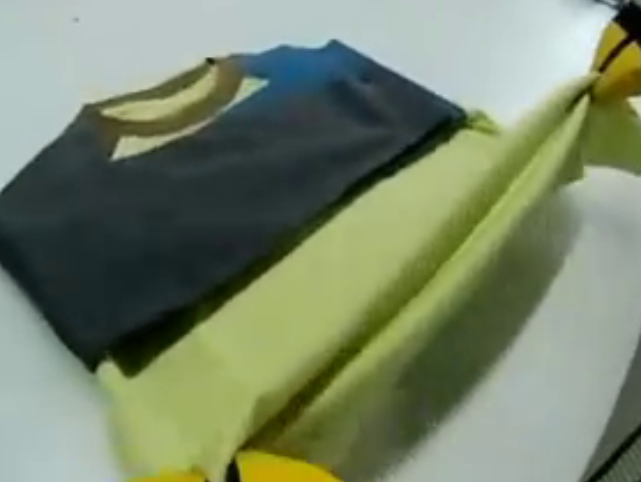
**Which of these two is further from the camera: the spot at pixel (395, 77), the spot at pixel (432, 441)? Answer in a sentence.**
Between the spot at pixel (395, 77) and the spot at pixel (432, 441), the more distant from the lens is the spot at pixel (395, 77).

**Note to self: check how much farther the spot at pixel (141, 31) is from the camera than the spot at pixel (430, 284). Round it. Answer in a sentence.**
The extra depth of the spot at pixel (141, 31) over the spot at pixel (430, 284) is 28 centimetres.

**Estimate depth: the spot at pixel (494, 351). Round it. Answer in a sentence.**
The camera sees the spot at pixel (494, 351) at a depth of 24 centimetres.

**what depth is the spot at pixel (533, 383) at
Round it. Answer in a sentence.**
From the viewpoint of this photo, the spot at pixel (533, 383) is 23 centimetres away.

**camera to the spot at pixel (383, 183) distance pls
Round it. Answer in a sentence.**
The estimated depth of the spot at pixel (383, 183) from the camera is 31 centimetres.

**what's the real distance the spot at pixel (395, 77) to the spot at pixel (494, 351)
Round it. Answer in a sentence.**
The actual distance between the spot at pixel (395, 77) and the spot at pixel (494, 351) is close to 24 centimetres.

